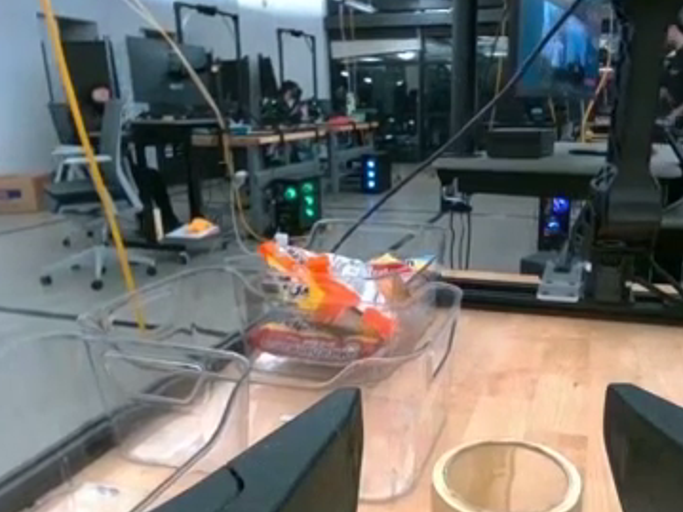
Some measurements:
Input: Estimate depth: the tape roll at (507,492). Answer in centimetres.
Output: Maybe 23.7 cm.
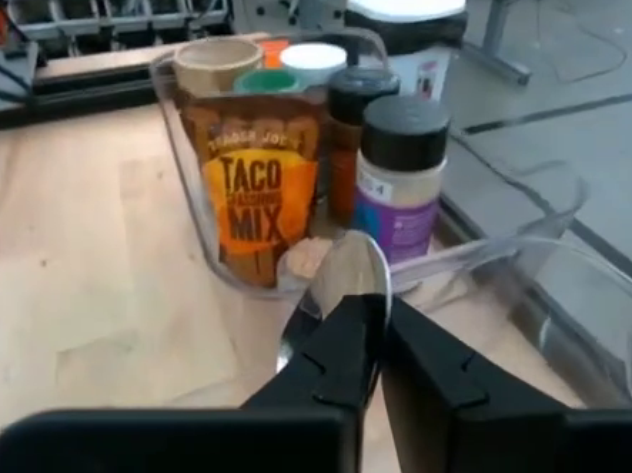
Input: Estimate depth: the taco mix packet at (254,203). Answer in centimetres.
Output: Maybe 25.3 cm.
